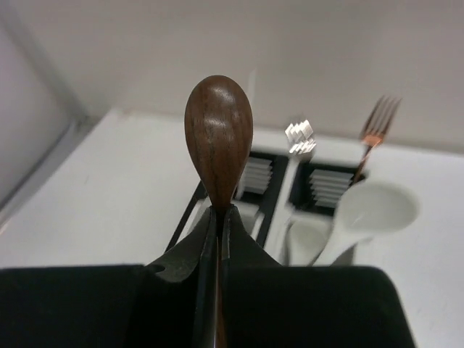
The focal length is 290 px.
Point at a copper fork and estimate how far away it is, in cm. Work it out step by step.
Position in the image: (378, 125)
Edges: (361, 133), (380, 143)
Apparent span = sqrt((380 - 361)**2 + (143 - 133)**2) = 21 px
Real span ~ 2.5 cm
Depth = focal length * real span / apparent span = 290 * 2.5 / 21 = 34.5 cm
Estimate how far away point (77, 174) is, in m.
0.63
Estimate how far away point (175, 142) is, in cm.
64.2
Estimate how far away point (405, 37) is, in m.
0.39
